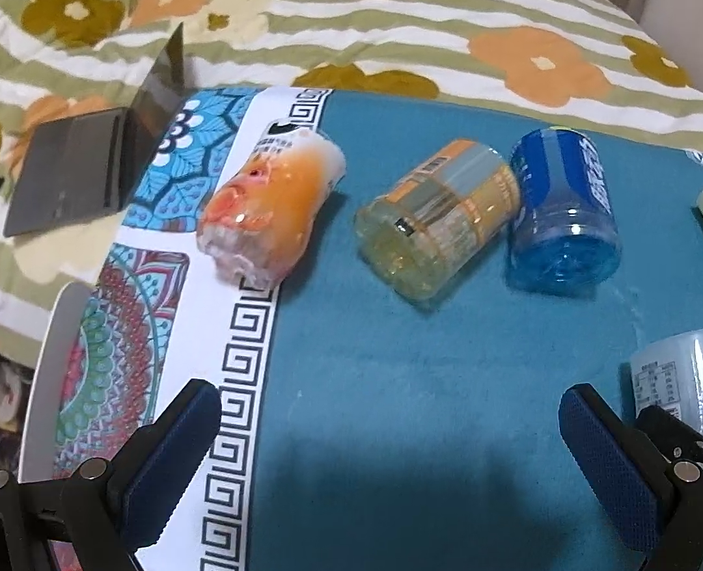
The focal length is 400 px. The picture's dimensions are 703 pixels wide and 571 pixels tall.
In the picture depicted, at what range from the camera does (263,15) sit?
2.354 feet

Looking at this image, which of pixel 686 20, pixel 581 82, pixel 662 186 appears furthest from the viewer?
pixel 686 20

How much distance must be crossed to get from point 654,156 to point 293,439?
0.385 meters

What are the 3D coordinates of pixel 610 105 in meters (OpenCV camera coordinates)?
(0.474, -0.336, 0.575)

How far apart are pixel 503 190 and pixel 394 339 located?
0.102m

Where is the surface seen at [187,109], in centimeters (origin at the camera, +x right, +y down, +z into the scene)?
(-14.7, -15.1, 30.6)

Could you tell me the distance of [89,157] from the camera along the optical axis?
550 millimetres

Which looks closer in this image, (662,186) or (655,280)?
(655,280)

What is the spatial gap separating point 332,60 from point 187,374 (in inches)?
24.15

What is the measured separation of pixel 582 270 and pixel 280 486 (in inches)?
8.08

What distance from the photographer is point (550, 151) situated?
205 mm

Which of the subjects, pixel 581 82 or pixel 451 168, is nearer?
pixel 451 168

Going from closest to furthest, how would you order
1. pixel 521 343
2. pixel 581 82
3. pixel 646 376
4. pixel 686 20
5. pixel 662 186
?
1. pixel 646 376
2. pixel 521 343
3. pixel 662 186
4. pixel 581 82
5. pixel 686 20

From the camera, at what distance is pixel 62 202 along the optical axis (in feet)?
1.610

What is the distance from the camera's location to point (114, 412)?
200 millimetres

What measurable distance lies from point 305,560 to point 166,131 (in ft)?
1.068

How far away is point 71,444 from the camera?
0.600 ft

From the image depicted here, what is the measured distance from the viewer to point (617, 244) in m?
0.185

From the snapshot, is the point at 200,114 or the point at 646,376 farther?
the point at 200,114

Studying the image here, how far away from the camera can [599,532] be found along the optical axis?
0.534 feet

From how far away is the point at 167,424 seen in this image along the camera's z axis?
0.087 metres

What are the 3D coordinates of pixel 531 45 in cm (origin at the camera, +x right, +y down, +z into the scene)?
(35.4, -48.7, 64.6)

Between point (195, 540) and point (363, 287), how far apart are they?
0.176 meters
